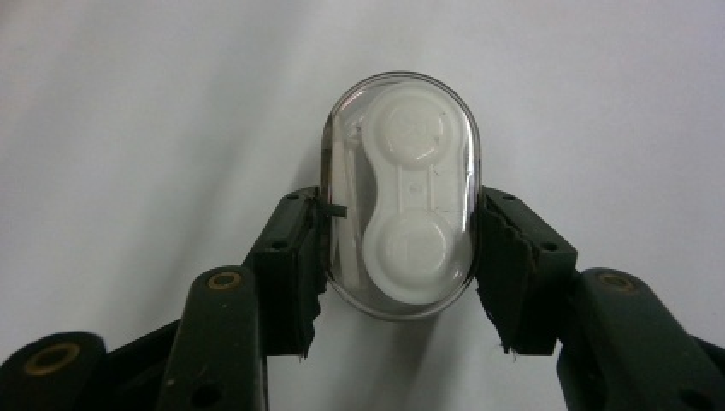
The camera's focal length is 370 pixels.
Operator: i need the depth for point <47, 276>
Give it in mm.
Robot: 128 mm
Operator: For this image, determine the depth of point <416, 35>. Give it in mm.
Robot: 145 mm
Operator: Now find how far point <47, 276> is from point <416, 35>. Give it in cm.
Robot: 16.1 cm
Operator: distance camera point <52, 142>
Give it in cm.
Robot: 13.9 cm
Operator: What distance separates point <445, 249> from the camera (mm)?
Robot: 79 mm
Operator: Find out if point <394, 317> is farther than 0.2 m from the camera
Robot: No
